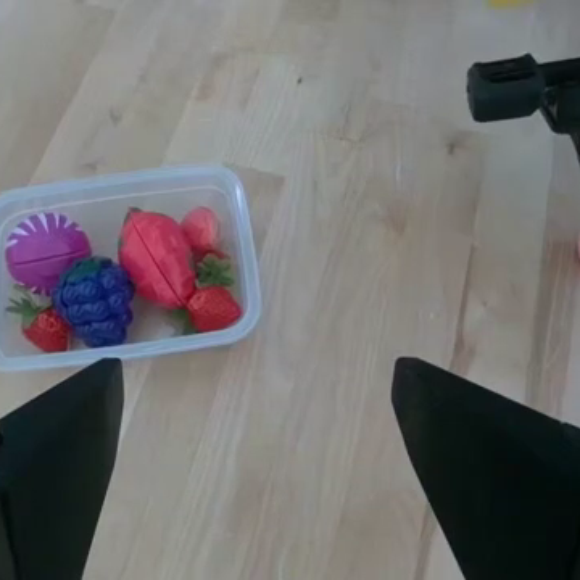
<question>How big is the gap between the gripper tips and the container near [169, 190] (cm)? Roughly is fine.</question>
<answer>26 cm</answer>
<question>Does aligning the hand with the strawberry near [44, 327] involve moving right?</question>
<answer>no</answer>
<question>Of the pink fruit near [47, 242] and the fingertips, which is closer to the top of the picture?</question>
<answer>the pink fruit near [47, 242]</answer>
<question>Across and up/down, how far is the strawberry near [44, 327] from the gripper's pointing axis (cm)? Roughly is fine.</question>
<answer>left 12 cm, down 8 cm</answer>
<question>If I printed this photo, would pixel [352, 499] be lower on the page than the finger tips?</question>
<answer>yes</answer>
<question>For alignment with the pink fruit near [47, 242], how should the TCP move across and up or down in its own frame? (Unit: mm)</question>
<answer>left 118 mm, down 27 mm</answer>
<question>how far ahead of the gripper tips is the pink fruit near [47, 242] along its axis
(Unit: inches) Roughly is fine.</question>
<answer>9 in</answer>
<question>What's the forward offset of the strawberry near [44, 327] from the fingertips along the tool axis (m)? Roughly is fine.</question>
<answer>0.20 m</answer>
